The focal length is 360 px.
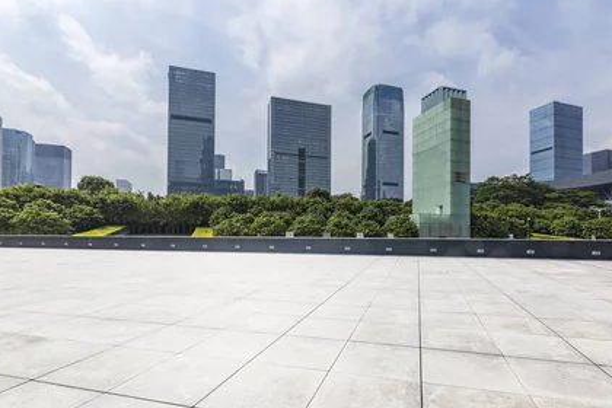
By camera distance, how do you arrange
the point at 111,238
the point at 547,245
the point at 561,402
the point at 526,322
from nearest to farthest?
1. the point at 561,402
2. the point at 526,322
3. the point at 547,245
4. the point at 111,238

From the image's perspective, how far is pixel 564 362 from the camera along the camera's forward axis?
13.8ft

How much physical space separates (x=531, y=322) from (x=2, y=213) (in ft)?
172

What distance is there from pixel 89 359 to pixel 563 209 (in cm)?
6686

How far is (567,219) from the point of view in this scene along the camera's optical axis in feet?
152

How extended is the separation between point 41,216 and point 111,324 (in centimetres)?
4522

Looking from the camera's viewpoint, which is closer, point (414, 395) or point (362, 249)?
point (414, 395)

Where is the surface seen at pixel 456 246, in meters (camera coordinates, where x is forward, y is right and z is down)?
(19.99, 8.70, 2.51)

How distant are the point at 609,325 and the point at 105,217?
6448 cm

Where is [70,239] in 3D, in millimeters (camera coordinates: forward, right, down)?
(27773, -17191, 2780)

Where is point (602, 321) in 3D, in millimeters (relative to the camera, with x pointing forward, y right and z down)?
(6069, 5432, 2149)

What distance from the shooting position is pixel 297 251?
74.0 feet

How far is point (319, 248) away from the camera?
22.2 m

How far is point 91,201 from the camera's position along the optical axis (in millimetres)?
58849

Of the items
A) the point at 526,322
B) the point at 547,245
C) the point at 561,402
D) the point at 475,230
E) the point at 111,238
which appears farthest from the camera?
the point at 475,230

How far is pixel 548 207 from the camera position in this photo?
2532 inches

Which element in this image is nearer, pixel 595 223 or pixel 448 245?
pixel 448 245

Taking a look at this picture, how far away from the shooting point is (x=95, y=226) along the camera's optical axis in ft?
185

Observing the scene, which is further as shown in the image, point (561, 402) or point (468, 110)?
point (468, 110)

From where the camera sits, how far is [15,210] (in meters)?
47.0

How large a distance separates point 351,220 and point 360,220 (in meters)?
1.75

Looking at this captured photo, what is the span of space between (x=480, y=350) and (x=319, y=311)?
10.5 feet

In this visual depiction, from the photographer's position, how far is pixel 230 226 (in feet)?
142
